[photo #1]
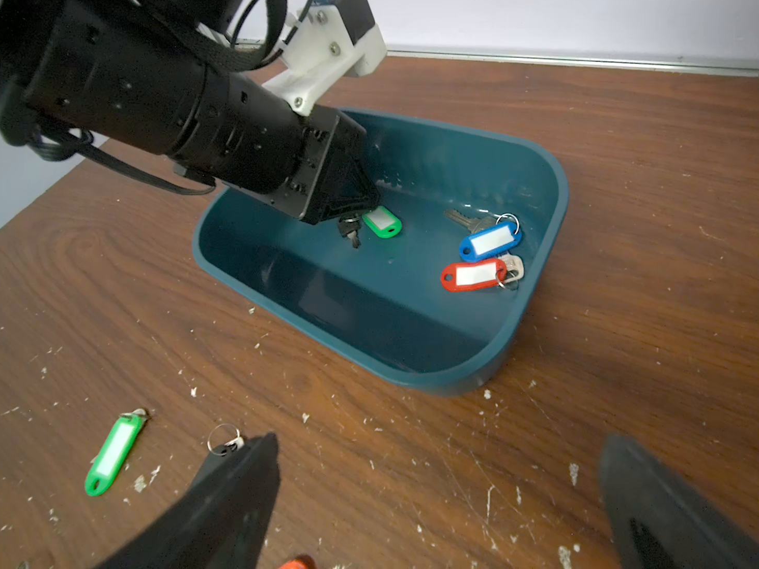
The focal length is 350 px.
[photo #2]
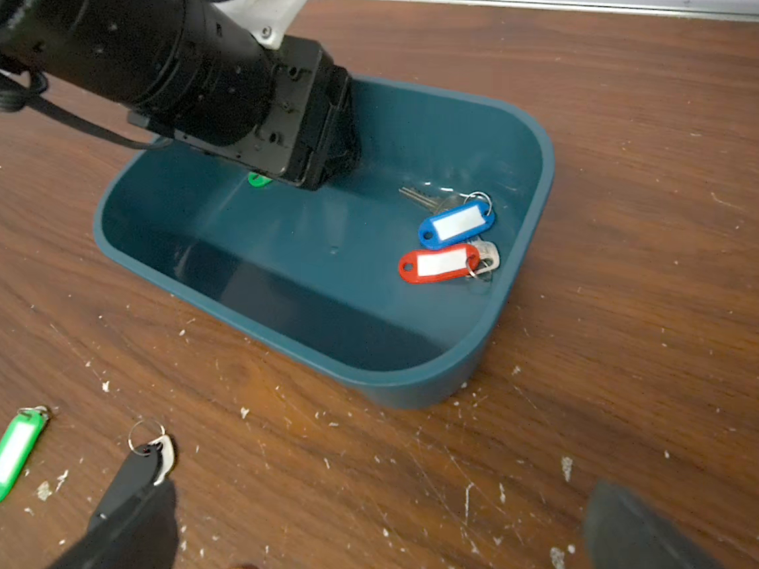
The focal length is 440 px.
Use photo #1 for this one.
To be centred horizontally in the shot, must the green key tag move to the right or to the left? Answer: right
